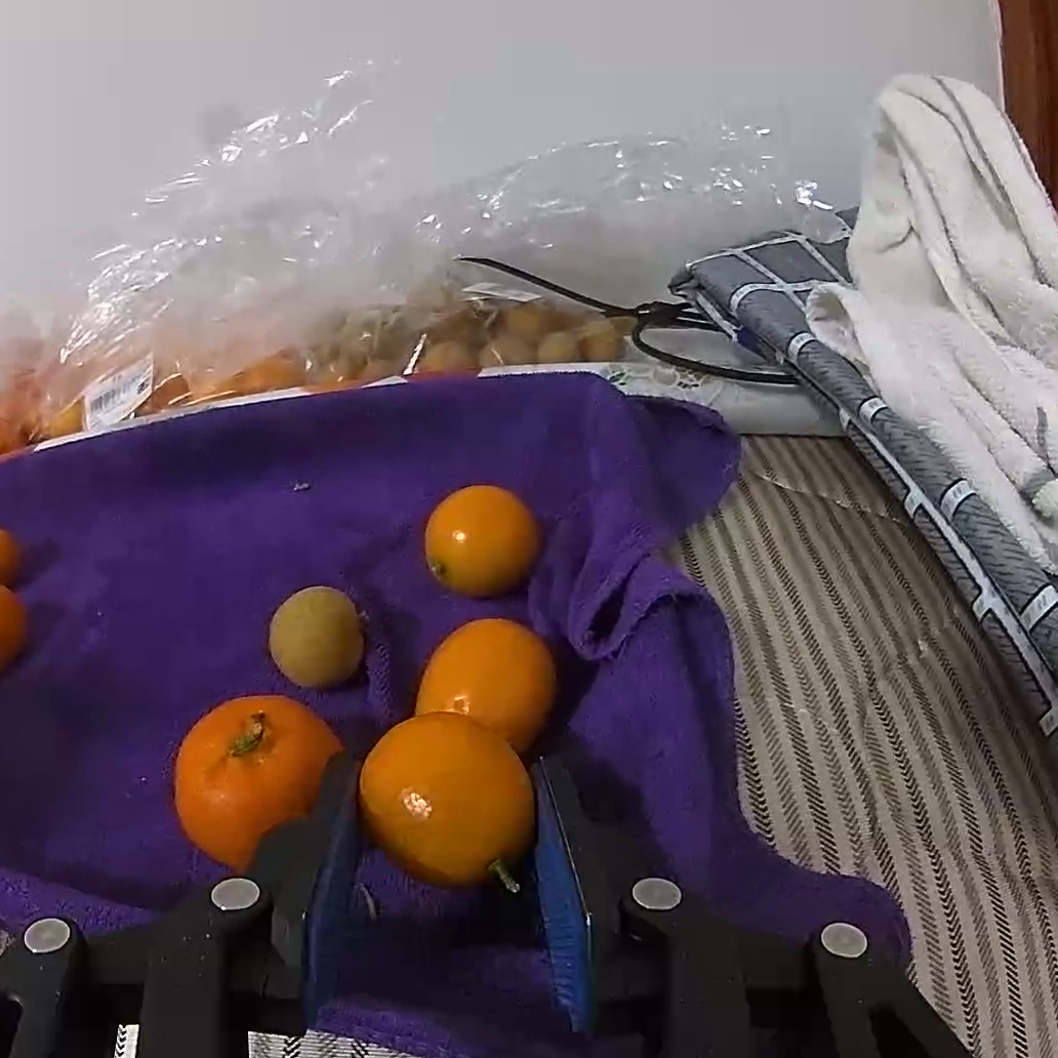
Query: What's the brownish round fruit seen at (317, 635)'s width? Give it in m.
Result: ~0.027 m.
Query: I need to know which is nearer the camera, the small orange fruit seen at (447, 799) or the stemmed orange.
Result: The small orange fruit.
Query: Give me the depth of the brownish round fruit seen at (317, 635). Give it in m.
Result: ~0.165 m.
